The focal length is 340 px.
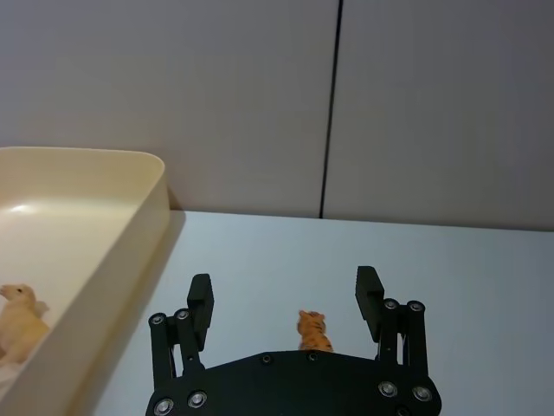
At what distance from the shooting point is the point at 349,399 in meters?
0.10

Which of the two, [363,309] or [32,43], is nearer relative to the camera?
[363,309]

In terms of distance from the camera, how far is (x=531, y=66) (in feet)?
1.10

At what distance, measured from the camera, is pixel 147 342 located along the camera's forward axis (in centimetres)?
29.8

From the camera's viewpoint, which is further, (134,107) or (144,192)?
(144,192)

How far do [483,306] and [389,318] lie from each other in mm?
255

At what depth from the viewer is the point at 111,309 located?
29.1cm

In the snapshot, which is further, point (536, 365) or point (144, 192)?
point (144, 192)

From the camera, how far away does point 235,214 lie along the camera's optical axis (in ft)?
1.45

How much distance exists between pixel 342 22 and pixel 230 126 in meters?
0.16

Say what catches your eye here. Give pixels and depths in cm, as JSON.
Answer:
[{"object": "orange striped toy", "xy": [311, 329], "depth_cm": 24.6}]

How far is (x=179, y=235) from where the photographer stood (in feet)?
1.33

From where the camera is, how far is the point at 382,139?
38.9 cm

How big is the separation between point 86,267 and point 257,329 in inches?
8.09

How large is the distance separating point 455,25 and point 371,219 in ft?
0.77

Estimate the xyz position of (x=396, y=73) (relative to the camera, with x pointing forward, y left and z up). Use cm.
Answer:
(34.6, -12.1, 13.8)

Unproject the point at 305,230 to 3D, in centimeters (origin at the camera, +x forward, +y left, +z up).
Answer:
(42.4, -3.4, -2.8)

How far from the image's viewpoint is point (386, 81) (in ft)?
1.15
